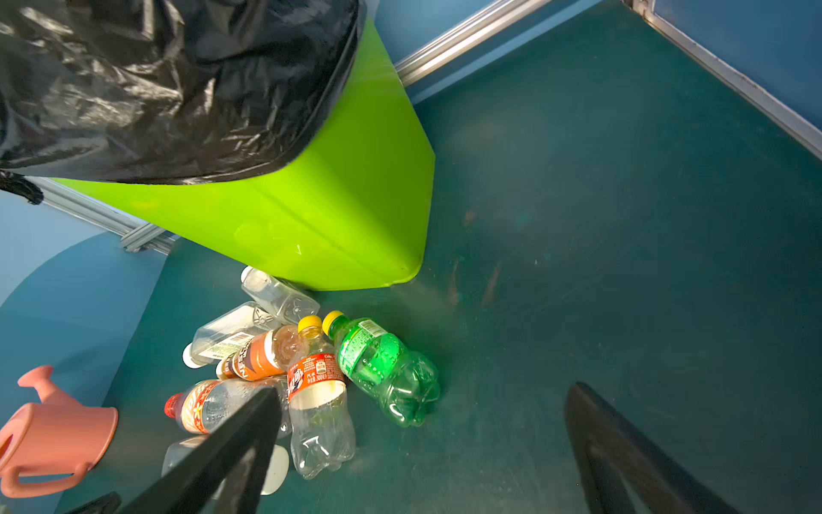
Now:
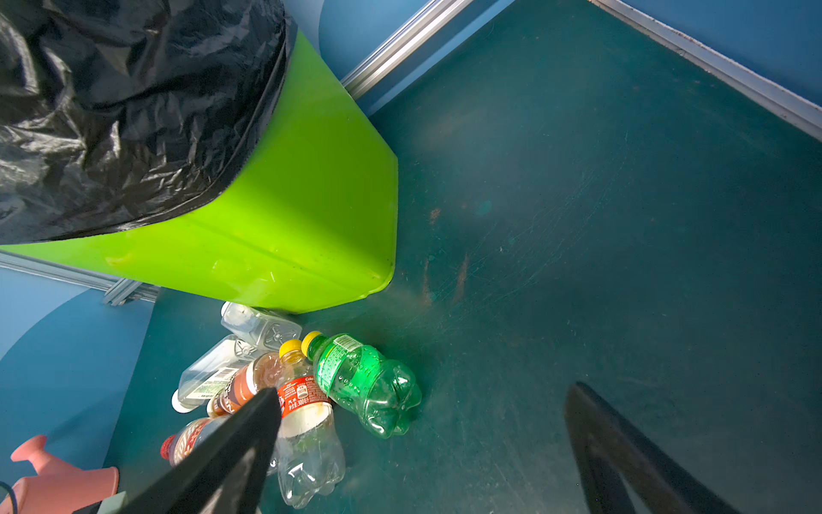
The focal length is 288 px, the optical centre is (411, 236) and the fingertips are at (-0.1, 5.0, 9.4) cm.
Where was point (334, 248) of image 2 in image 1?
[373, 233]
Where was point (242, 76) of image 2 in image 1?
[321, 51]
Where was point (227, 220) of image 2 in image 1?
[284, 189]
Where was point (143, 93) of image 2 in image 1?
[239, 54]
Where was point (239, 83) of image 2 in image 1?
[317, 57]
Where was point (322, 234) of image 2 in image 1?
[365, 218]
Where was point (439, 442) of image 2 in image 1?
[453, 439]
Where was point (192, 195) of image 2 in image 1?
[262, 161]
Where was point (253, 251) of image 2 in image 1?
[299, 224]
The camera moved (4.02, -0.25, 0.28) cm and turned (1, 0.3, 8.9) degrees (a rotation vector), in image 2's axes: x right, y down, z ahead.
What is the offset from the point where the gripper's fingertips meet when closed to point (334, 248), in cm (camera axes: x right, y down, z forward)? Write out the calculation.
Match in image 1: (373, 233)
Lens distortion: small
With the camera's turn undone = (373, 233) rotated by (-1, -0.3, -8.9) degrees = (372, 244)
Parallax in x = 372 - 334 = 38 px
Pixels from centre = 372 - 411 = -39 px
Depth = (focal length * move right - pixels from centre * move ahead) / parallax = (288 * 4.02 - (-39) * 0.28) / 38 = (1157.76 - (-10.92)) / 38 = 1168.68 / 38 = 30.8 cm
Right of the camera = (x - centre x) * depth / focal length = (334 - 411) * 30.8 / 288 = -8.2 cm
Down from the camera = (y - centre y) * depth / focal length = (248 - 236) * 30.8 / 288 = 1.3 cm
Offset = (right, down, depth) - fingertips = (-8.2, 1.3, 30.8) - (-0.1, 5.0, 9.4) = (-8.1, -3.7, 21.4) cm
Between the fingers? no
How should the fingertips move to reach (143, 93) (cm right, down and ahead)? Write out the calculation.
Match in image 1: (239, 54)
Lens distortion: small
With the camera's turn undone = (239, 54) rotated by (-1, -0.3, -8.9) degrees = (213, 89)
Parallax in x = 213 - 143 = 70 px
Pixels from centre = 213 - 411 = -198 px
Depth = (focal length * move right - pixels from centre * move ahead) / parallax = (288 * 4.02 - (-198) * 0.28) / 70 = (1157.76 - (-55.44)) / 70 = 1213.2 / 70 = 17.3 cm
Right of the camera ≈ -16.2 cm
Down from the camera ≈ -8.1 cm
Offset = (right, down, depth) - fingertips = (-16.2, -8.1, 17.3) - (-0.1, 5.0, 9.4) = (-16.1, -13.1, 7.9) cm
Between the fingers? no
